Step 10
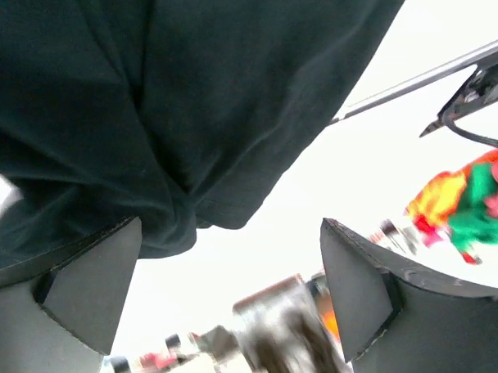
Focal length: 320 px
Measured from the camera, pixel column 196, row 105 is 164mm away.
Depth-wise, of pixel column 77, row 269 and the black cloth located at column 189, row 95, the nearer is pixel column 77, row 269.
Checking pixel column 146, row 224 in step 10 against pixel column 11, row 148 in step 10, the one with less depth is pixel column 11, row 148 in step 10.
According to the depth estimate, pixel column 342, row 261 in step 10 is 115mm from the camera.
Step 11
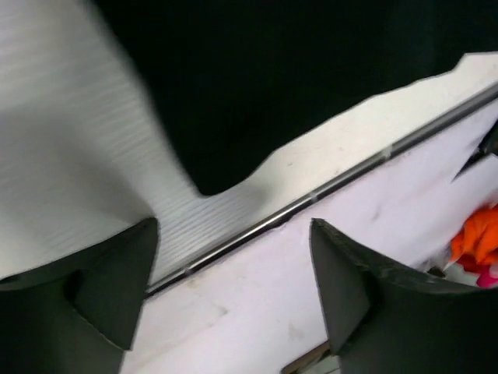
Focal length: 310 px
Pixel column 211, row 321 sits 254mm from the camera.
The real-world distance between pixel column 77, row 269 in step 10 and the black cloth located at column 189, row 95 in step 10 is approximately 98mm.
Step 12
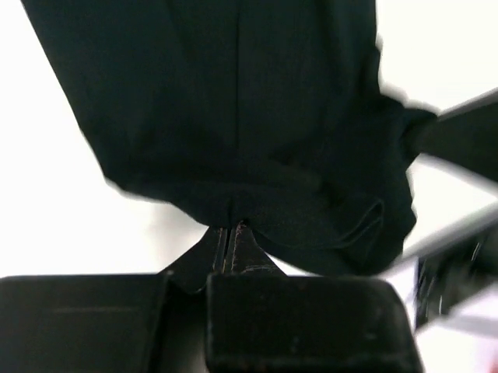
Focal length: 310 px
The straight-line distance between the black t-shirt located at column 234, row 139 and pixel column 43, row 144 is 128mm.
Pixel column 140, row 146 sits 214mm from the camera.
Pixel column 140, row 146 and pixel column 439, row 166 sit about 305mm from each other.
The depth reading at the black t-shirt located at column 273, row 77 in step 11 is 122mm.
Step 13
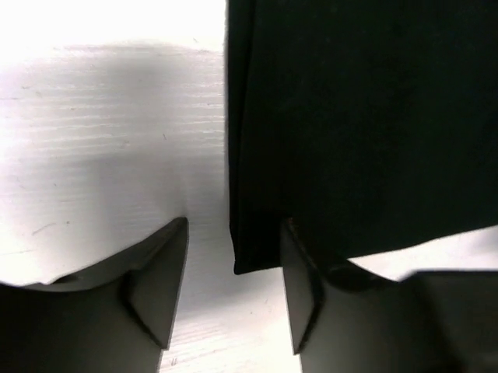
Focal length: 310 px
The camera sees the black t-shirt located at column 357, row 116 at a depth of 148mm.
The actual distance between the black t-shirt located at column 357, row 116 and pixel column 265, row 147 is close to 49mm.
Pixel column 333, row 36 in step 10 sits 165mm from the camera.
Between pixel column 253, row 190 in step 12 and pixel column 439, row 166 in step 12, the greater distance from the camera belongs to pixel column 439, row 166 in step 12.
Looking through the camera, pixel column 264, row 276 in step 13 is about 178mm away.
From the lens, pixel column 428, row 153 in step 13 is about 172mm away.
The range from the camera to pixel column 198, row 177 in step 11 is 138mm.
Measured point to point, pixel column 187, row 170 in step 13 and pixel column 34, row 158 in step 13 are 59mm apart.
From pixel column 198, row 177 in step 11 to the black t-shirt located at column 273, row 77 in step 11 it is 53mm.
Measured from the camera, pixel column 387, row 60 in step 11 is 148mm away.
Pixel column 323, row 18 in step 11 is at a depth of 115mm.
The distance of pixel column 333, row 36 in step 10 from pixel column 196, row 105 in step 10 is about 79mm.
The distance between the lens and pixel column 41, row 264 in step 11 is 129mm.
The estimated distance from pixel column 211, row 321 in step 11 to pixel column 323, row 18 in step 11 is 230mm.
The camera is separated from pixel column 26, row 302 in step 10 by 70mm.
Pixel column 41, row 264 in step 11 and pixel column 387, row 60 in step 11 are 184mm apart.
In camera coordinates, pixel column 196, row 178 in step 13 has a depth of 140mm.
